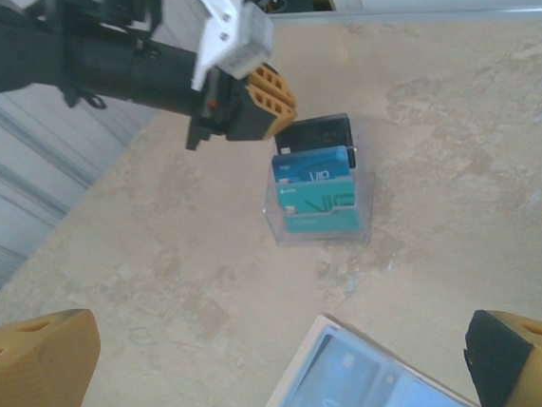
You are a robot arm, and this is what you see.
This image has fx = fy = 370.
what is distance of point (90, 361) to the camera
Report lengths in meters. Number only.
0.094
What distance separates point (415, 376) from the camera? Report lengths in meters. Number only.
0.297
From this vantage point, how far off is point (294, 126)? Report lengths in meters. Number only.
0.415
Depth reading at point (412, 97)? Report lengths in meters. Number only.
0.461
